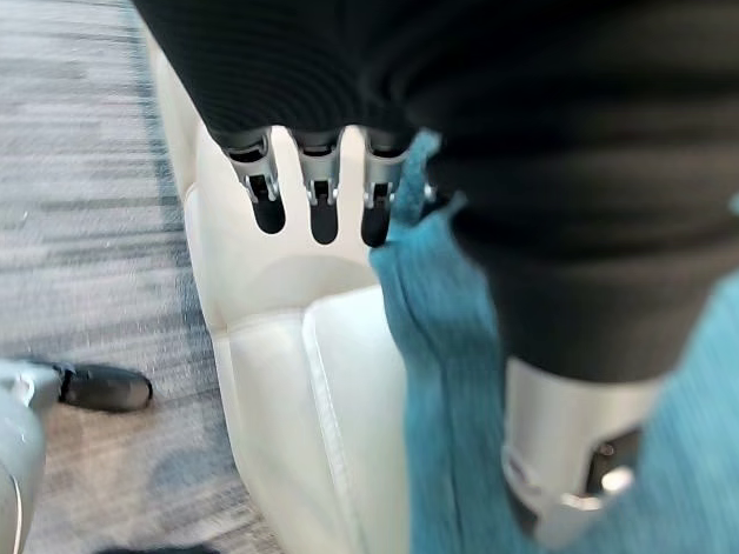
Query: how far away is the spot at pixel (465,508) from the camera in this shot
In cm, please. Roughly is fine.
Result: about 12 cm
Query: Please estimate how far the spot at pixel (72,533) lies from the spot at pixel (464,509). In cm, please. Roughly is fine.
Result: about 62 cm
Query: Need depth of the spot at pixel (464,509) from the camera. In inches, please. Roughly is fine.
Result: about 5 in
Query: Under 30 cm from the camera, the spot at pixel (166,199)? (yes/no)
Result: no
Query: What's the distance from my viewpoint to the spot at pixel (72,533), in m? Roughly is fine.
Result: about 0.48 m
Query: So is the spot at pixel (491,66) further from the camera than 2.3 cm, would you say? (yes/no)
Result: yes
